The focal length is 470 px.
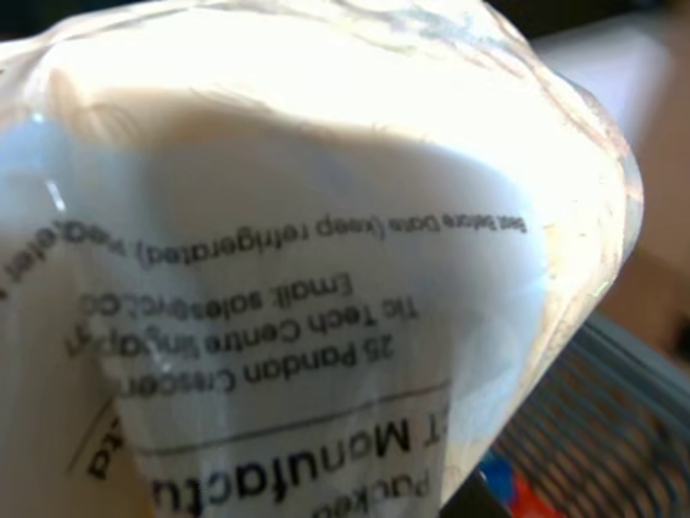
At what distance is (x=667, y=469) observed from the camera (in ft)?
1.256

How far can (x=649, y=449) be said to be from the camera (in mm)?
396

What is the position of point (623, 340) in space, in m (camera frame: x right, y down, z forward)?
(0.229, 0.067, 0.405)

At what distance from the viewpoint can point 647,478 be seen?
401 mm

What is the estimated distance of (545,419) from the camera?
1.577 feet

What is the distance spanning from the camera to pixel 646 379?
0.390 meters

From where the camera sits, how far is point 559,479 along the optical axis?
1.581 feet

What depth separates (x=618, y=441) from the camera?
418mm

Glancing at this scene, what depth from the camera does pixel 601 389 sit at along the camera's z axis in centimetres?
42.2

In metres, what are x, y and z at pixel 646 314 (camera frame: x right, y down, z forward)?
(0.498, 0.092, 0.815)

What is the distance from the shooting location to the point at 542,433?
0.489 metres

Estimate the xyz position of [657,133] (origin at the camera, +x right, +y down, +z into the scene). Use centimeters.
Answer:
(53.9, -21.8, 85.1)
